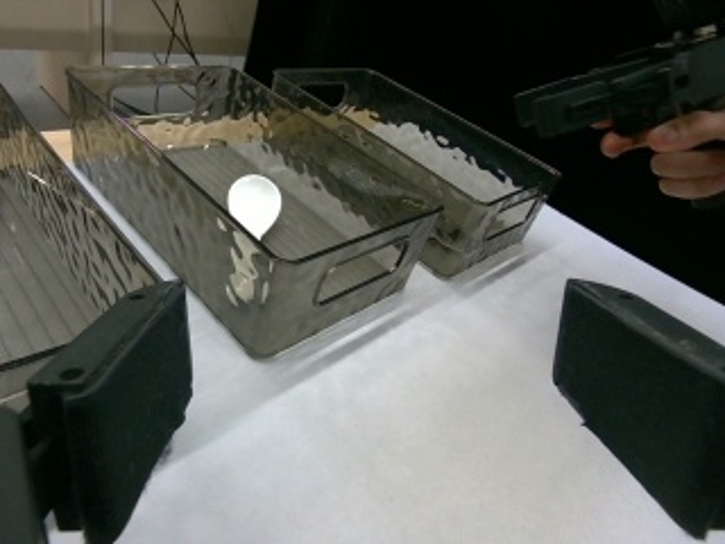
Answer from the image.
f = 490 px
Prompt: Is the spot at (549, 520) at less than 20 cm from the camera? Answer in JSON.
Response: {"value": false}

Prompt: Give the depth of the spot at (626, 309) relative to the camera. Report lengths in cm. Answer in JSON.
Response: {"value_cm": 8.7}

Prompt: Estimate the true distance between the spot at (626, 309) and the spot at (28, 223). Report lengths in cm. Answer in JSON.
Response: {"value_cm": 35.4}

Prompt: Depth reading at the spot at (492, 506), in cm? Answer in JSON.
Response: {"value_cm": 26.0}

Prompt: Depth-wise, the spot at (166, 327) or the spot at (189, 434): which comes first? Answer in JSON.
Response: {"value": "spot at (166, 327)"}

Prompt: Measure the straight-line distance from the spot at (492, 506) to the spot at (189, 434). Report lengths in cm. Answer in JSON.
Response: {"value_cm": 16.1}

Prompt: The spot at (28, 223) — depth, in cm? Answer in JSON.
Response: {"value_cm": 31.5}

